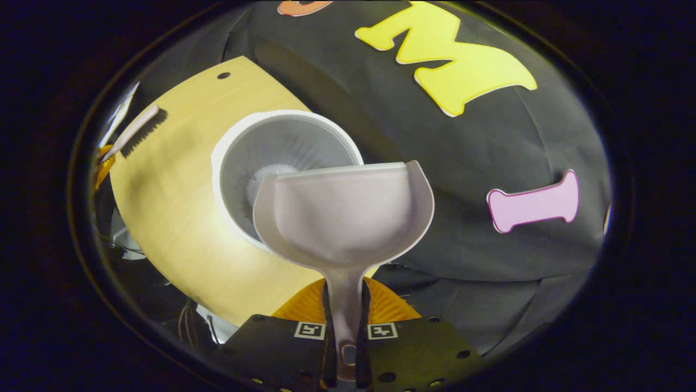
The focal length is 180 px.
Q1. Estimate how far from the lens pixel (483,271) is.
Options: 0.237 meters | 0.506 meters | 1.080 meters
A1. 0.506 meters

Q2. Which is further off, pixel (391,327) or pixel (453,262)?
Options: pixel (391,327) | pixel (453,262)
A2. pixel (453,262)

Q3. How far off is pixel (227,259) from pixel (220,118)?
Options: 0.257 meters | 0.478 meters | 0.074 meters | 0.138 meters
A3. 0.478 meters

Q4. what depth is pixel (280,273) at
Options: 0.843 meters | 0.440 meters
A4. 0.440 meters

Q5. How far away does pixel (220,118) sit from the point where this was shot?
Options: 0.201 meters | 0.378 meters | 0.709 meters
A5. 0.378 meters

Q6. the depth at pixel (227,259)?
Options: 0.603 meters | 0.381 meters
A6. 0.381 meters

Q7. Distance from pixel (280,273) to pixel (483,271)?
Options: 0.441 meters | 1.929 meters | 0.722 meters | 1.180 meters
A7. 0.722 meters

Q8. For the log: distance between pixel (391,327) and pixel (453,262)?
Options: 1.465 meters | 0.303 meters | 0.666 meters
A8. 0.666 meters

